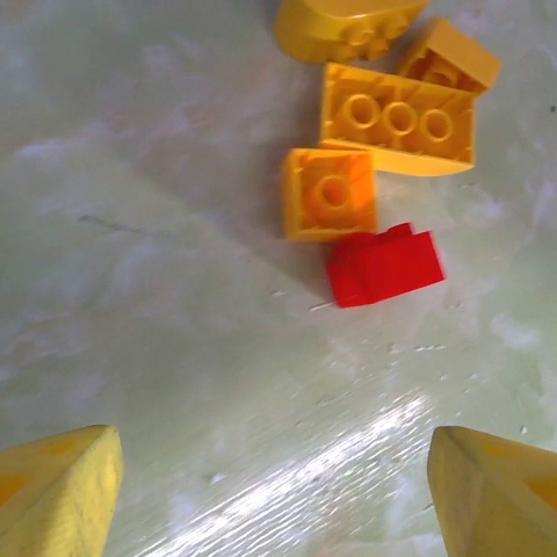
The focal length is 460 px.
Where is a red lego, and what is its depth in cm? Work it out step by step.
Location: (370, 267)
Edges: (330, 279), (434, 246)
Span in the image = sqrt((434 - 330)^2 + (279 - 246)^2) = 109 px
True span: about 4.1 cm
Distance from the camera = focal length * true span / span in the image = 460 * 4.1 / 109 = 17.3 cm
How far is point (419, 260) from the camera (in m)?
0.162
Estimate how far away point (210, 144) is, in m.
0.182
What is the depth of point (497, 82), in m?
0.215
